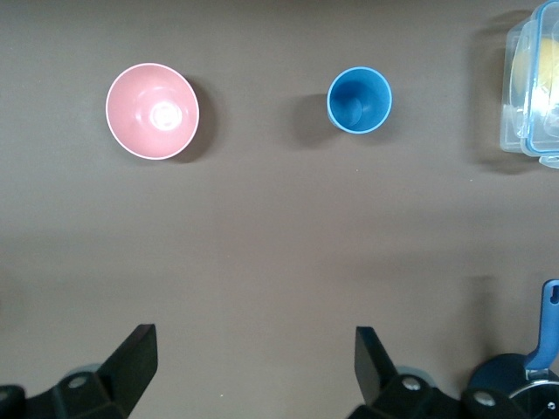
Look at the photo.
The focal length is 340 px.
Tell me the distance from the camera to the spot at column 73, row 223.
56.6 cm
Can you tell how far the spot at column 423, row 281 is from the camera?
58.1 cm
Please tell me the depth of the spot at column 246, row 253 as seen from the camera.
57.3 cm
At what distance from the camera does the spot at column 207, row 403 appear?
62.1 cm
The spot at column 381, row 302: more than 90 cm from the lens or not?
No
